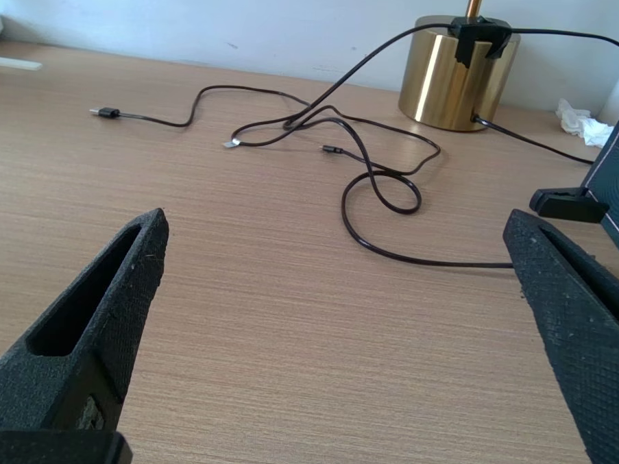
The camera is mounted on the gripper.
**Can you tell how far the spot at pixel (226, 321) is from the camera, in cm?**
Its depth is about 27.4 cm.

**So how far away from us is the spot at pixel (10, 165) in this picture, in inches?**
It's about 15.1 in away.

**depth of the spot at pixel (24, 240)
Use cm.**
I'd say 31.0 cm.

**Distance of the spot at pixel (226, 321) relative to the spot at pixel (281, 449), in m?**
Approximately 0.088 m.

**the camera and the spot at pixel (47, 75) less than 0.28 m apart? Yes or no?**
no

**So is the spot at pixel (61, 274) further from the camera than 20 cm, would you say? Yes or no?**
yes

